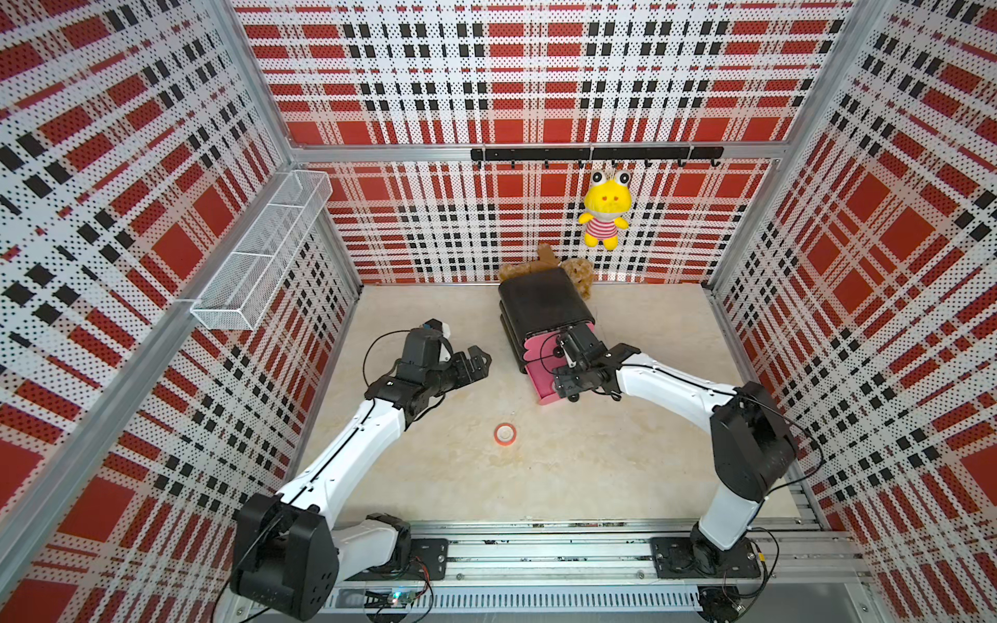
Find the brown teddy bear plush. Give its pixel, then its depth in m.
(580, 271), 1.154 m
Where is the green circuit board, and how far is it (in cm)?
(372, 599), 73.8 cm
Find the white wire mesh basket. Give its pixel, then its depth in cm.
(237, 298), 69.7 cm
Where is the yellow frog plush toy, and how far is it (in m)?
(607, 199), 0.935 m
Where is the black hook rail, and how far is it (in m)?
(680, 153), 0.908 m
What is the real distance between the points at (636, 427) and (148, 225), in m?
1.013
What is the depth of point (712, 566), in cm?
65.8
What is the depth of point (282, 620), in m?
0.701
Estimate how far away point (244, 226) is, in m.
0.757
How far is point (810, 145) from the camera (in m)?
0.880
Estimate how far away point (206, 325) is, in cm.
64.4
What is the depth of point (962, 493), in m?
0.580
